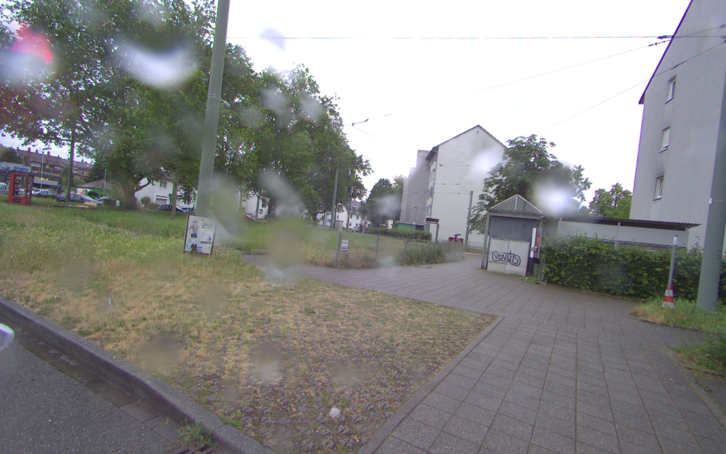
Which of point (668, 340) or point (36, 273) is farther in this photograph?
point (668, 340)

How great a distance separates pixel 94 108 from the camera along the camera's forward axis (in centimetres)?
2703

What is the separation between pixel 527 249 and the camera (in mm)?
15270

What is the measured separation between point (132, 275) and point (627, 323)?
973cm

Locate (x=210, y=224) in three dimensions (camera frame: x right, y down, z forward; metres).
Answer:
(-3.80, -0.30, 9.21)

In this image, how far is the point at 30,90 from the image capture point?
25.6 m

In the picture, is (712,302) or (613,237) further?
(613,237)

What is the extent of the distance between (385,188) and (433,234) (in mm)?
23526

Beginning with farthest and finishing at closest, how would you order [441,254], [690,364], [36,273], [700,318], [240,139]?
[240,139] → [441,254] → [700,318] → [36,273] → [690,364]

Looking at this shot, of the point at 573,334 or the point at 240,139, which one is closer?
the point at 573,334

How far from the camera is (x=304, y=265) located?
1174cm

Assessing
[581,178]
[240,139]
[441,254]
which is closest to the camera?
[441,254]

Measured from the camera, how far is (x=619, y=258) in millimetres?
11466

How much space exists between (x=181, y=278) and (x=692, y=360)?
8.58 m

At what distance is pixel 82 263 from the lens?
6.81 metres

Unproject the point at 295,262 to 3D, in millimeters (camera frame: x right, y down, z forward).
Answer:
(-2266, 817, 12327)

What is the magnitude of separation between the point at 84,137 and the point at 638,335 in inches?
1597

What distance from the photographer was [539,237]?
13087 mm

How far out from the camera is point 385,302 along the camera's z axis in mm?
7341

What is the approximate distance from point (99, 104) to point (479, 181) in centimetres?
4547

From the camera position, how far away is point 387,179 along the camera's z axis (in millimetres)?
76533

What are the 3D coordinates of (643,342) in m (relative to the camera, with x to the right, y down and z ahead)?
(4.64, 1.69, 6.22)

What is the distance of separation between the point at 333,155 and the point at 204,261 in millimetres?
35512
